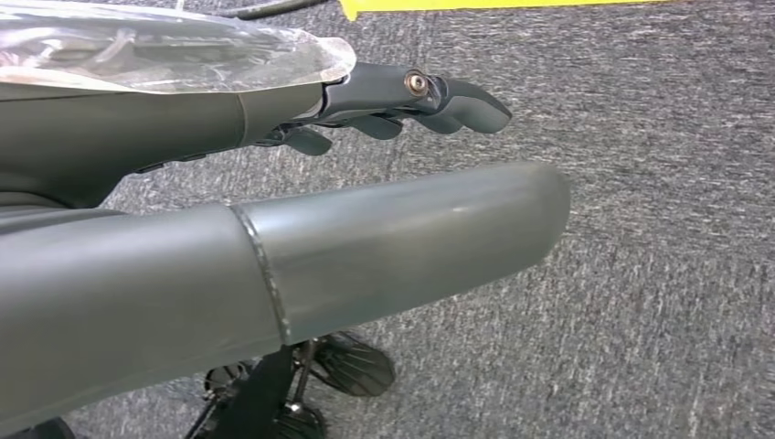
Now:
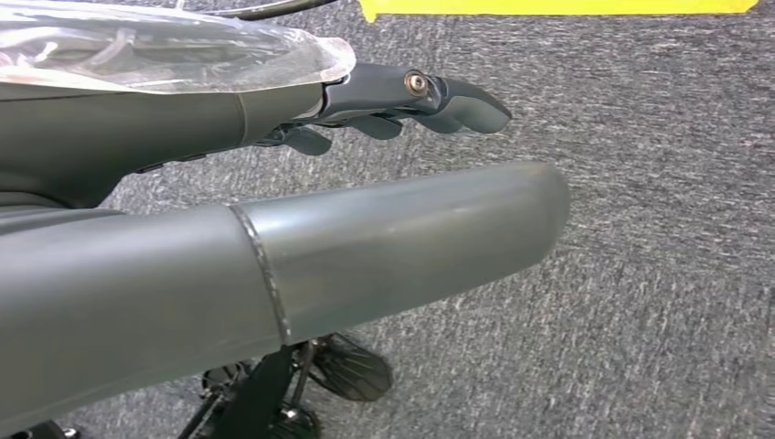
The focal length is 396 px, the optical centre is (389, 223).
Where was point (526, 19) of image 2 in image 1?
[505, 12]
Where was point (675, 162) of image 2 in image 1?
[660, 145]
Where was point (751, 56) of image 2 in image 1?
[726, 39]
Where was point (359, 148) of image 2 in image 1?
[348, 145]
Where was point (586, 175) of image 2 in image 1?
[573, 162]
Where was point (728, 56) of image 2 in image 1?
[704, 40]
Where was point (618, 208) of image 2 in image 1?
[607, 193]
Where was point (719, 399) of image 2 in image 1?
[719, 377]
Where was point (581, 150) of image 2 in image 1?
[567, 138]
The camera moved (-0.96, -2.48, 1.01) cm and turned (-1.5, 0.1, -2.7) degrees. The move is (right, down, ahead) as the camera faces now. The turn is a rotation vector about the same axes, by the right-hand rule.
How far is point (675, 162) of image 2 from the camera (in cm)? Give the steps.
Match in image 1: (660, 145)
Lens distortion: small
Without the rotation = (660, 145) rotated by (1.5, -0.1, 2.7) degrees = (664, 147)
Shift in y = 147 − 162 = -15 px
Pixels from centre = 147 − 223 = -76 px
Depth = (focal length × move down − pixels from centre × move ahead) ÷ shift = (396 × (-2.48) − (-76) × 1.01) ÷ (-15) = (-982.08 − (-76.76)) ÷ (-15) = -905.32 ÷ (-15) = 60.4 cm
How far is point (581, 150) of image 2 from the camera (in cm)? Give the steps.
Match in image 1: (567, 138)
Lens distortion: small
Without the rotation = (567, 138) rotated by (1.5, -0.1, 2.7) degrees = (571, 136)
Shift in y = 136 − 150 = -14 px
Pixels from centre = 136 − 223 = -87 px
Depth = (focal length × move down − pixels from centre × move ahead) ÷ shift = (396 × (-2.48) − (-87) × 1.01) ÷ (-14) = (-982.08 − (-87.87)) ÷ (-14) = -894.21 ÷ (-14) = 63.9 cm
